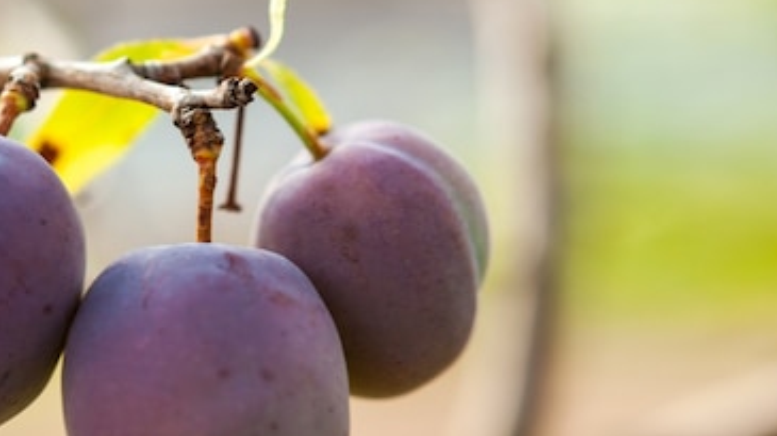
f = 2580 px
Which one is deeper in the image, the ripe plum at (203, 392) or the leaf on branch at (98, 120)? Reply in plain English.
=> That's the leaf on branch.
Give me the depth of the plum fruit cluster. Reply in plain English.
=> That's 0.365 m.
